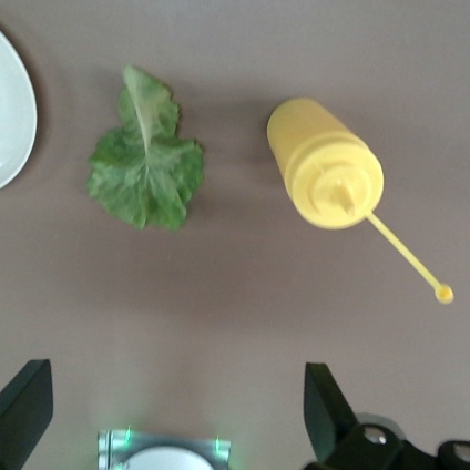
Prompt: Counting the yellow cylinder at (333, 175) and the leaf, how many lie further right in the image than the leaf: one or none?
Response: one

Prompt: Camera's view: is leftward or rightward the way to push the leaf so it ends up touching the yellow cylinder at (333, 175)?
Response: rightward

